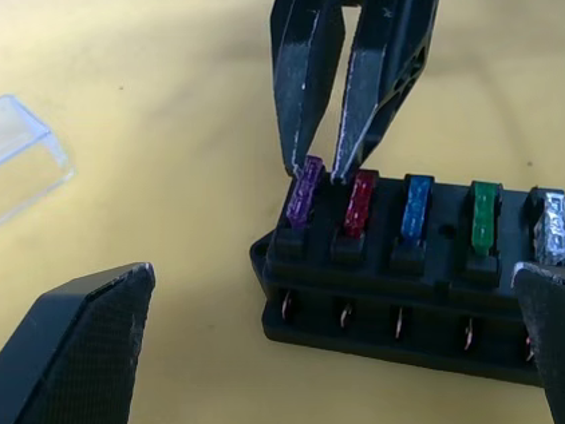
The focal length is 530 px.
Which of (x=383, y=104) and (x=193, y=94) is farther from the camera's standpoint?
(x=193, y=94)

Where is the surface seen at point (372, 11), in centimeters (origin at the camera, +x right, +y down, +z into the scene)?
(2.1, -4.7, 12.6)

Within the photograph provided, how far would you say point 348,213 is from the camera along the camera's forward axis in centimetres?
14.0

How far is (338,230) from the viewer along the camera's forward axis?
0.14 metres

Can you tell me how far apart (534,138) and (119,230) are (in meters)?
0.16

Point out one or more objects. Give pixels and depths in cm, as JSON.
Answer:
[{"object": "purple fuse", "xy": [305, 193], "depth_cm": 14.4}]

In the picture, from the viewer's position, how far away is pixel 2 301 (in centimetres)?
16.5

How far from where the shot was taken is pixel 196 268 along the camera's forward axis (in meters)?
0.17

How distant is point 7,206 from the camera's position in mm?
191

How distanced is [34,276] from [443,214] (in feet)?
0.42

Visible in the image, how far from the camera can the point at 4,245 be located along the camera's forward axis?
180 mm

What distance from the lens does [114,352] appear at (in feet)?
0.27

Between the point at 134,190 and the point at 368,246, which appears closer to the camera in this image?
the point at 368,246

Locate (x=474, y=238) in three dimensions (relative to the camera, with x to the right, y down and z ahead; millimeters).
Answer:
(48, 7, 131)

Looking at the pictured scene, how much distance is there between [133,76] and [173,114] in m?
0.04

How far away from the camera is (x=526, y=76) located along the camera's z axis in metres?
0.22

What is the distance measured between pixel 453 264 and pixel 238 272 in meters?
0.07

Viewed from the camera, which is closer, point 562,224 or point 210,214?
point 562,224
